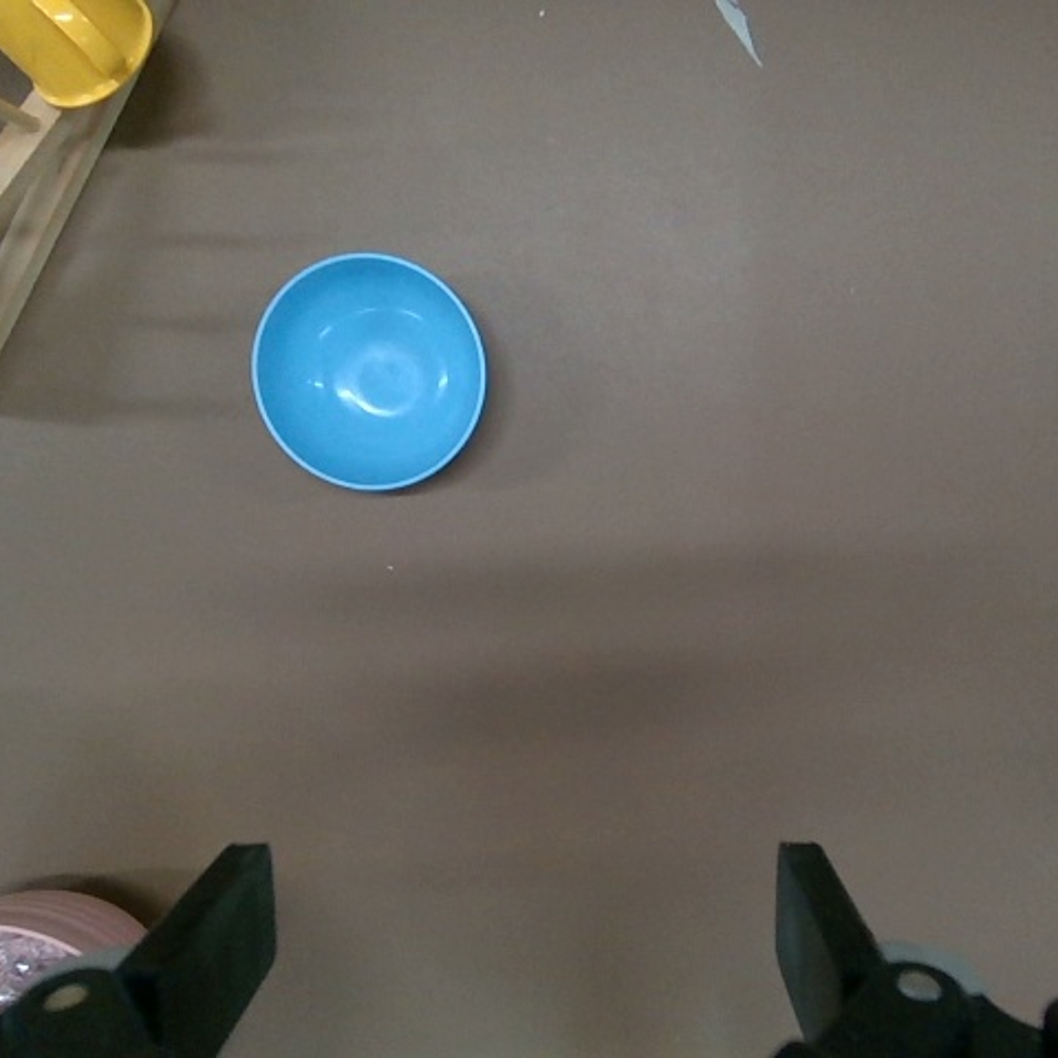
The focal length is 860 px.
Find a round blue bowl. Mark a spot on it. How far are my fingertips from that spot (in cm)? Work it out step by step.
Where the fingertips would meet: pixel (528, 861), depth ≈ 16.4 cm
Round blue bowl: pixel (369, 369), depth ≈ 53.5 cm
Forward = object depth - fingertip depth = 53.5 - 16.4 = 37.1 cm
Right of the fingertips ≈ -12.3 cm
Down from the fingertips ≈ -16.9 cm
Total distance = √(forward² + right² + down²) = √(37.1² + (-12.3)² + (-16.9)²) = 42.6 cm
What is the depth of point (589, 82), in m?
0.516
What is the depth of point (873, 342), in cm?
54.4
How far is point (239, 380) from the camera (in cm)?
54.4
